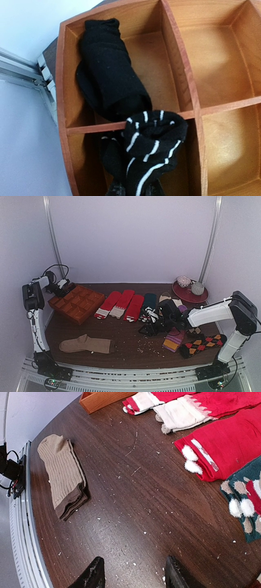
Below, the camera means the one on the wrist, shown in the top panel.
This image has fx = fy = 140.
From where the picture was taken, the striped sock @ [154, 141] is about 6.1 centimetres away.
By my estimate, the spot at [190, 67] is 7.2 centimetres from the camera.
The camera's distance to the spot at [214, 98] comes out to 10.9 centimetres.
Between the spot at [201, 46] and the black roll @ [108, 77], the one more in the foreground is the black roll @ [108, 77].
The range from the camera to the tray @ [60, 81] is 8.8 centimetres.
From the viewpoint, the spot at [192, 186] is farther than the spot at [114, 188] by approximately 2.4 centimetres.
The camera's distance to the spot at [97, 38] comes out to 9.4 centimetres.
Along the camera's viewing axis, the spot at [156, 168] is 6.4 centimetres out.
